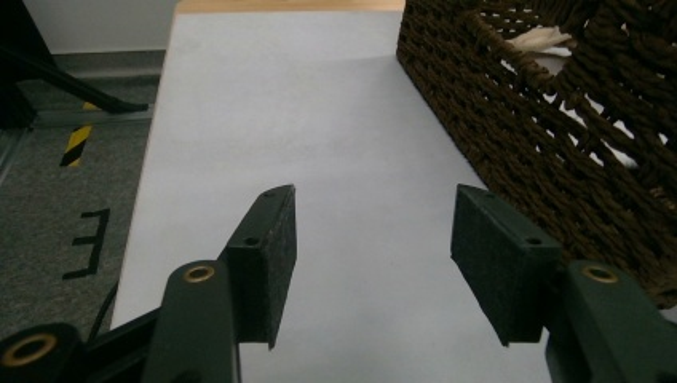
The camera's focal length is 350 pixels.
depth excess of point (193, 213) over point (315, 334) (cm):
4
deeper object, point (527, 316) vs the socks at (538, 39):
socks at (538, 39)
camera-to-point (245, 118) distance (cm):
25
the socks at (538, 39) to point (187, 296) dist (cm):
31
